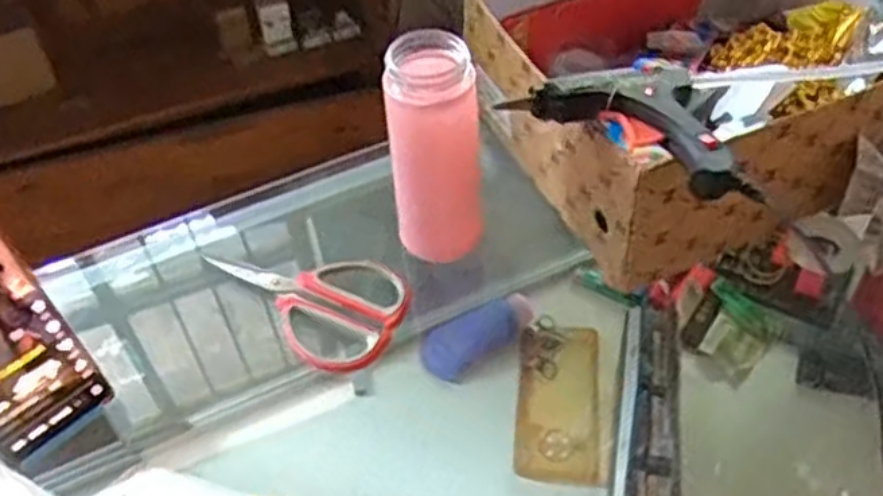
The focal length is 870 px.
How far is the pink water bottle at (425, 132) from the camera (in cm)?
59.1
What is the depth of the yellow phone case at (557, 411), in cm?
81.2
